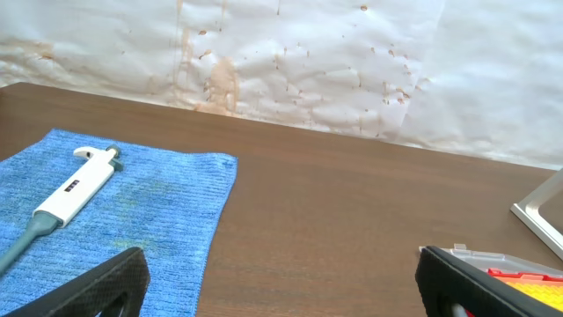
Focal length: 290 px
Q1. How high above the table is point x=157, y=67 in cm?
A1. roughly 7.7 cm

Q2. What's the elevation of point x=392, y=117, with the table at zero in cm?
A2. roughly 5.6 cm

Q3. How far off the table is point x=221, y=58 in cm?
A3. roughly 11.6 cm

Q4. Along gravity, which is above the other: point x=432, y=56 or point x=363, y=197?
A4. point x=432, y=56

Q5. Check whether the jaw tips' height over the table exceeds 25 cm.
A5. no

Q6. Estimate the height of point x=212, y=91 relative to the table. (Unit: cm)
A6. roughly 4.6 cm

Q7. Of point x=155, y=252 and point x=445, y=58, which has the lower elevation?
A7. point x=155, y=252

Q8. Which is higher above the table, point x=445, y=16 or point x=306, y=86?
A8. point x=445, y=16

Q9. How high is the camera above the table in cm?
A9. roughly 25.2 cm

